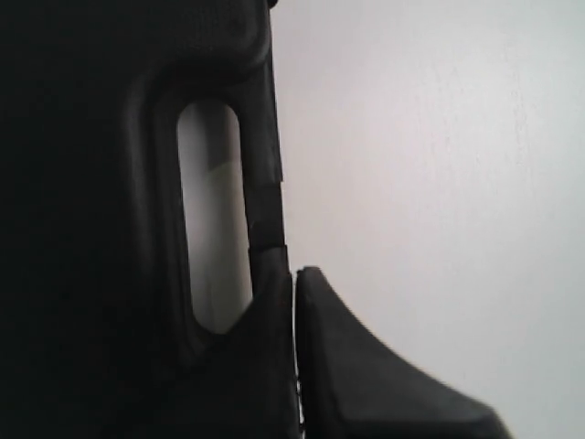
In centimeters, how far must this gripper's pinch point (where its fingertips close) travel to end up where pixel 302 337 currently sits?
2.1

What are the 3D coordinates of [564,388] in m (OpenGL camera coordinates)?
(0.136, -0.094, -0.225)

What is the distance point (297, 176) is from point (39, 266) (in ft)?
0.354

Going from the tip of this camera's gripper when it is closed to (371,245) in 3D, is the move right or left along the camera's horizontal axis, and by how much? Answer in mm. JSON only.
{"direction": "right", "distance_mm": 36}

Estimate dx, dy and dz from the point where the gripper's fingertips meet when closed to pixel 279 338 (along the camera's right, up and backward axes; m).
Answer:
(-0.004, 0.007, 0.038)

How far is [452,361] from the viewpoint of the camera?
21.9cm

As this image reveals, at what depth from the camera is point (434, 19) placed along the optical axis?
0.204 metres

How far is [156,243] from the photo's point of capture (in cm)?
14.7

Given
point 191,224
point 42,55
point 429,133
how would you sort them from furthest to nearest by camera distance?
point 429,133 > point 191,224 > point 42,55

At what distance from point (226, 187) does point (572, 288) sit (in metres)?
0.174

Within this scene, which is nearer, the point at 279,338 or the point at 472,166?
the point at 279,338

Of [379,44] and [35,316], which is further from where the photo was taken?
[379,44]

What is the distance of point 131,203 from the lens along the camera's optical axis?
143 mm

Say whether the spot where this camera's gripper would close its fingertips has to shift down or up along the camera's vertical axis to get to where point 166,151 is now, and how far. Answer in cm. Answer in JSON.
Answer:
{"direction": "up", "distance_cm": 4.8}

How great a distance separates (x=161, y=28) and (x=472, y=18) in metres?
0.142

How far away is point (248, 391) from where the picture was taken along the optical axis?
0.203ft

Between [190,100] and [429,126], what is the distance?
4.44 inches

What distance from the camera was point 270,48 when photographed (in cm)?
15.1

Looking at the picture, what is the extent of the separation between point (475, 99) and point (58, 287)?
0.612 feet

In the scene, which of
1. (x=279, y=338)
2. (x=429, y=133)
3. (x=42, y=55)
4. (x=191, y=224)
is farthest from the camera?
(x=429, y=133)

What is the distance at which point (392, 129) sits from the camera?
20.7 cm

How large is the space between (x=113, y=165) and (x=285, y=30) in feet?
0.331

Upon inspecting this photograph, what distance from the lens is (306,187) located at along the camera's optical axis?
20.6 cm

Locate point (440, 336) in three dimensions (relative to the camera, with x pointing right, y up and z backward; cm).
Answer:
(7.2, -6.6, -21.8)

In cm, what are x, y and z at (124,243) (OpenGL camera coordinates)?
(-5.3, -1.4, -14.3)

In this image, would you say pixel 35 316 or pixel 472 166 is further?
pixel 472 166

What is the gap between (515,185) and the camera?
8.42 inches
